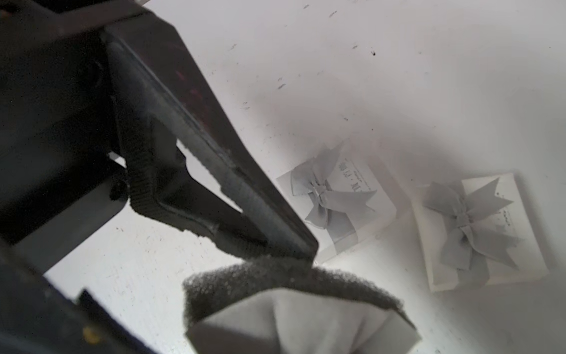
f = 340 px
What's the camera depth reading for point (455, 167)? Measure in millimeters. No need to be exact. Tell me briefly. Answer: The depth is 297 mm.
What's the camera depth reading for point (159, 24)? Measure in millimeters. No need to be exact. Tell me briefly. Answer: The depth is 103 mm.
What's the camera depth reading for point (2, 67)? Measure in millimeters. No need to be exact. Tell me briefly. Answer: The depth is 75 mm.
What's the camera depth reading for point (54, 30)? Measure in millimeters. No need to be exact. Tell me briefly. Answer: The depth is 86 mm.
